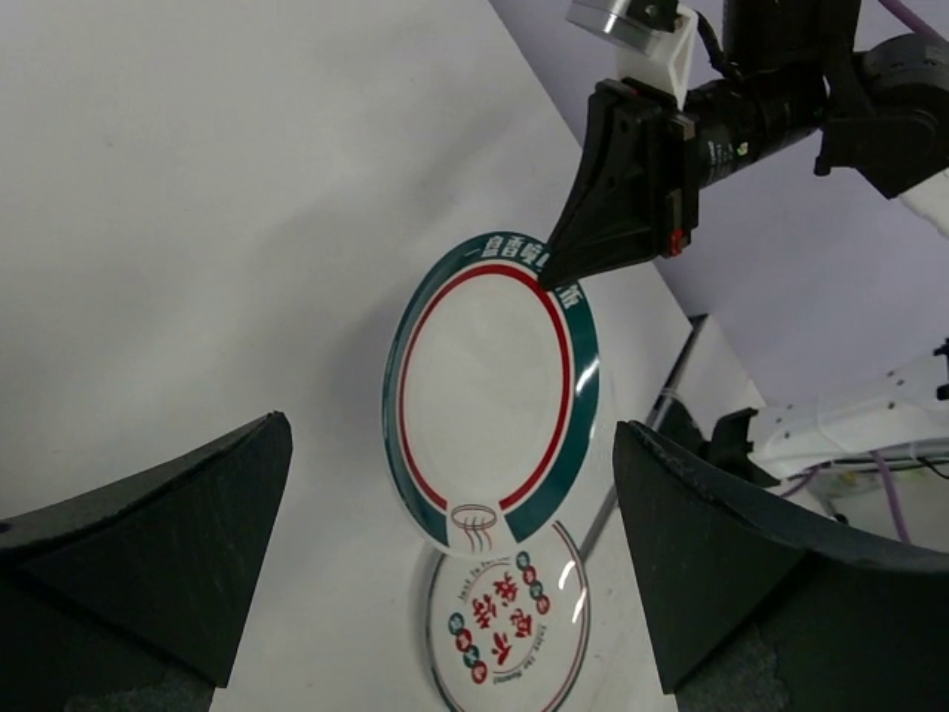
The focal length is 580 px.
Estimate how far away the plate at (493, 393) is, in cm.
36.2
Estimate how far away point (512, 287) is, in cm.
37.3
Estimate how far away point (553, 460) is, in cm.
40.0
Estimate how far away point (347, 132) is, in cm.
54.6
